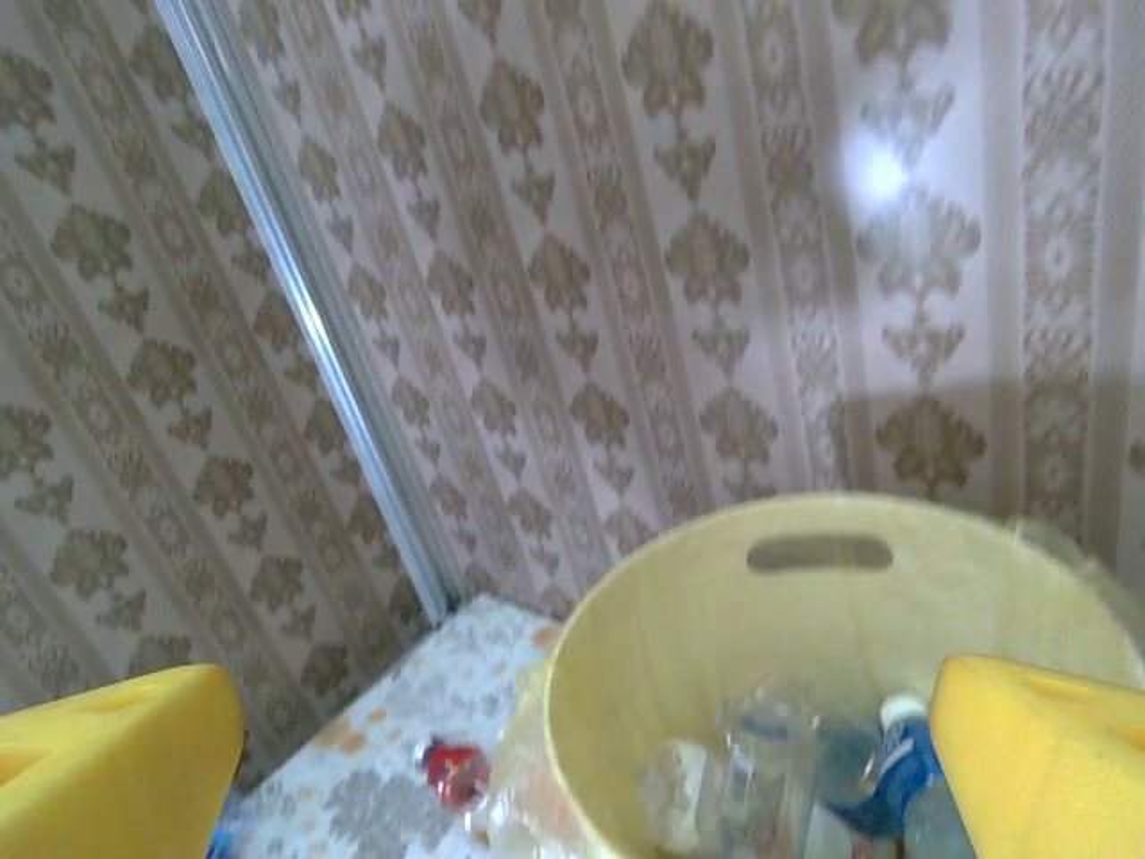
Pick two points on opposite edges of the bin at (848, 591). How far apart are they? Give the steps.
Physical size ≈ 26.1 cm
Edges: (546, 731), (1054, 557)
Size in the image = sqrt((1054 - 546)^2 + (731 - 557)^2) = 537 px
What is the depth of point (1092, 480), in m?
0.414
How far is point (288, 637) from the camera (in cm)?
83.2
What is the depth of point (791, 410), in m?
0.519
